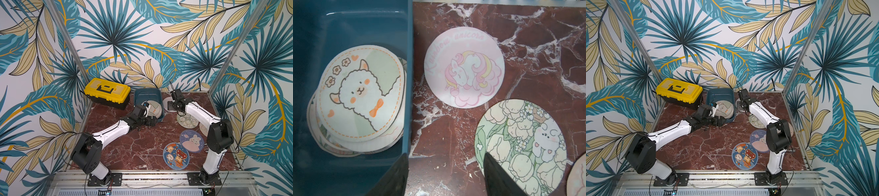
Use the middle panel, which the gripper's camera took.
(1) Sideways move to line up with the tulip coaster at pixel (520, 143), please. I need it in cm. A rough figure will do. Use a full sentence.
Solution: Laterally, the tulip coaster at pixel (520, 143) lies away from the gripper tips by 15 centimetres right.
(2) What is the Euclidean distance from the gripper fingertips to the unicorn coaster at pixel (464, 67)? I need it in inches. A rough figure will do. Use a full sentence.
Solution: The straight-line distance between the gripper tips and the unicorn coaster at pixel (464, 67) is 8 inches.
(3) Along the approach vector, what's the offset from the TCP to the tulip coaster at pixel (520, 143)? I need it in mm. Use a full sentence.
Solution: Counting only the direction the gripper points, the tulip coaster at pixel (520, 143) is ahead of the jaw tips by 100 millimetres.
